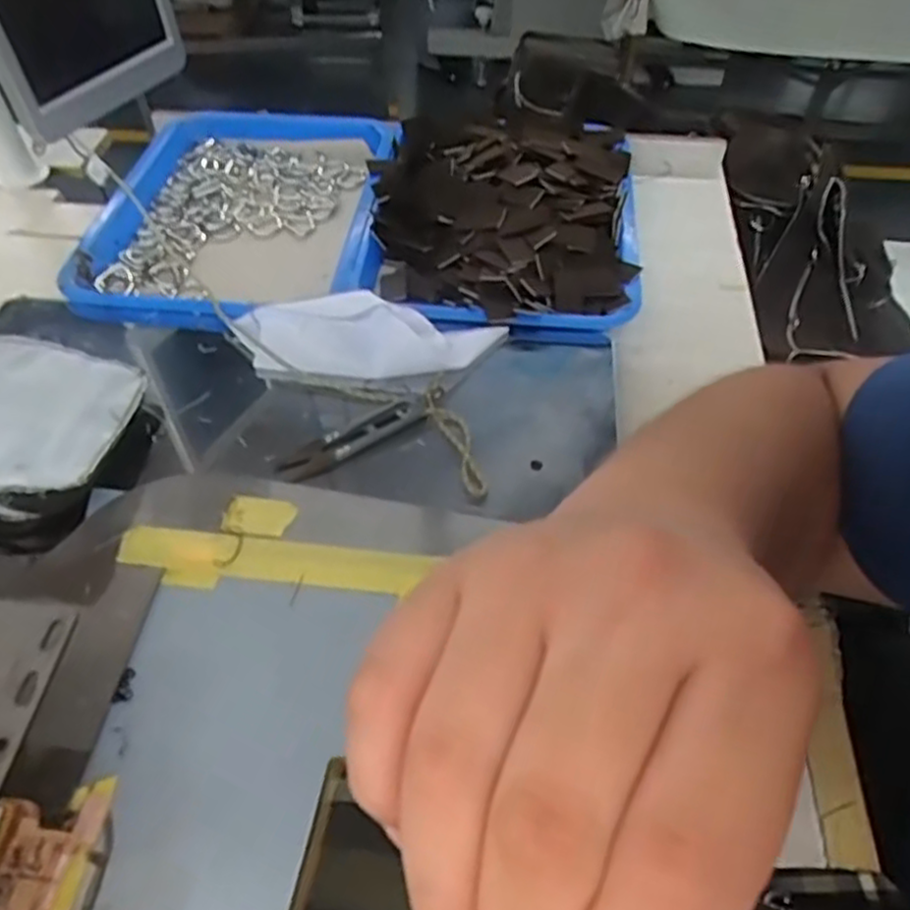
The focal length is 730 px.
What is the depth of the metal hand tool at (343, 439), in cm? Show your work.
Edge pixels: (282, 476), (423, 403)
Real size parallel to the image plane ≈ 10.0 cm
Size in the image = sqrt((423 - 282)^2 + (476 - 403)^2) = 159 px
Depth = focal length * real size / size in the image = 730 * 10.0 / 159 = 45.9 cm
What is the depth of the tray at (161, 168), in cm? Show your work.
Edge pixels: (58, 287), (398, 129)
Real size parallel to the image plane ≈ 32.6 cm
Size in the image = sqrt((398 - 58)^2 + (287 - 129)^2) = 375 px
Depth = focal length * real size / size in the image = 730 * 32.6 / 375 = 63.5 cm
